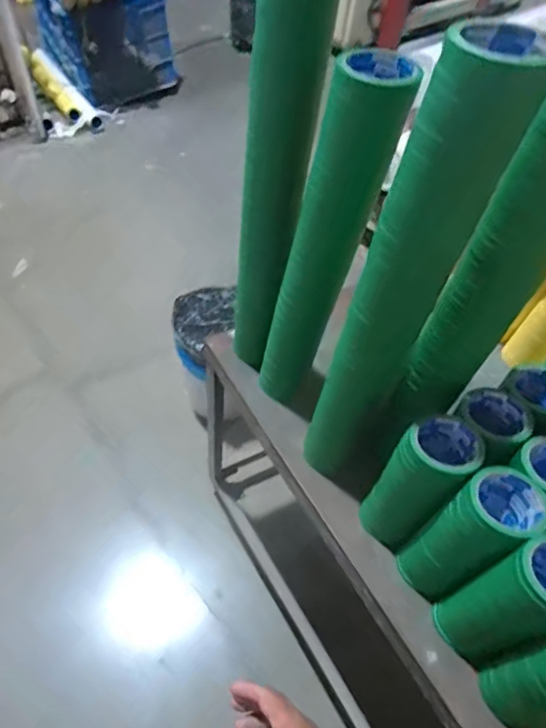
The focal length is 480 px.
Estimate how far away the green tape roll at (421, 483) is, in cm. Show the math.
Opposite edges: (466, 425), (365, 530)
True span ~ 22.0 cm
Apparent span = sqrt((466 - 365)**2 + (530 - 425)**2) = 146 px
Distance = focal length * true span / apparent span = 480 * 22.0 / 146 = 72.3 cm
